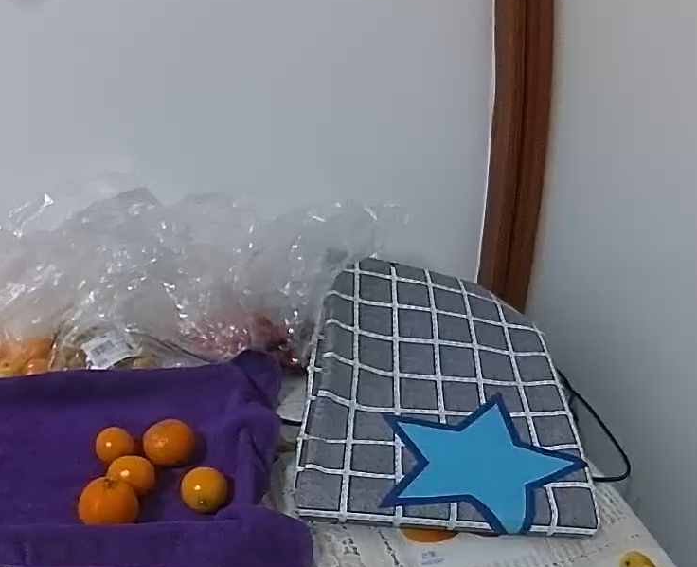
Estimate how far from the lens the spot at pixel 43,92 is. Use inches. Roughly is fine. 22 in
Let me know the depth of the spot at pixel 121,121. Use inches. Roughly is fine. 23 in
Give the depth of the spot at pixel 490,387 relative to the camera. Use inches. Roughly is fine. 21 in
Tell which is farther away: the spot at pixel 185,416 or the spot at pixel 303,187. the spot at pixel 303,187
